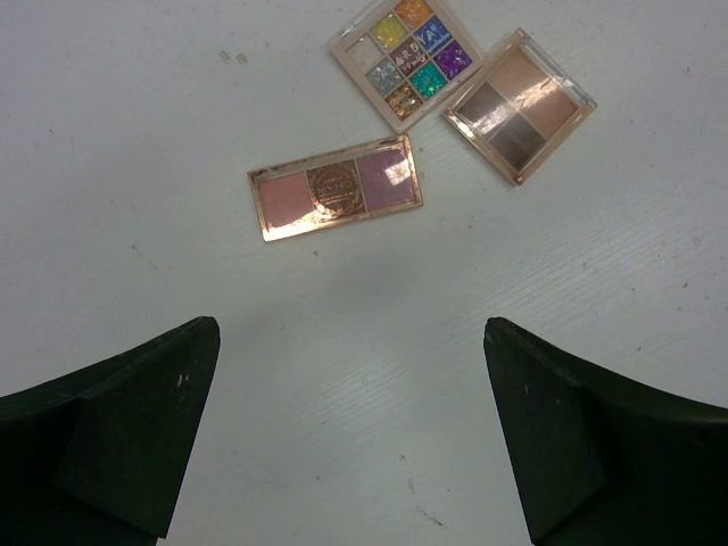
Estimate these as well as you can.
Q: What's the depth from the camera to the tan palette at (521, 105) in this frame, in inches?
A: 10.8 in
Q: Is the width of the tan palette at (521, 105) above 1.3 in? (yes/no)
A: yes
